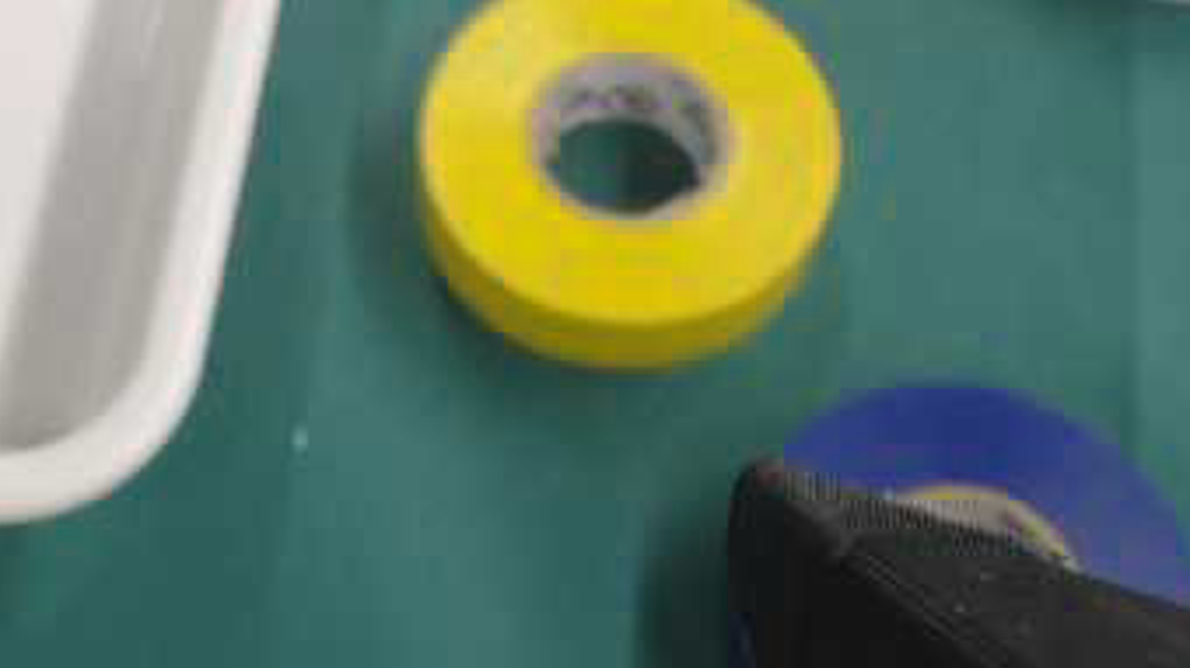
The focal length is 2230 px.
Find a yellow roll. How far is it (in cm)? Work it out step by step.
Position in the image: (642, 43)
Edges: (421, 167), (838, 167)
Apparent size = 838 - 421 = 417 px
Real size ≈ 7.3 cm
Depth = focal length · real size / apparent size = 2230 · 7.3 / 417 = 39.0 cm
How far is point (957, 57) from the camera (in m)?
0.421
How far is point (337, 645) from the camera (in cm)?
37.2
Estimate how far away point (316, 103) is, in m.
0.418
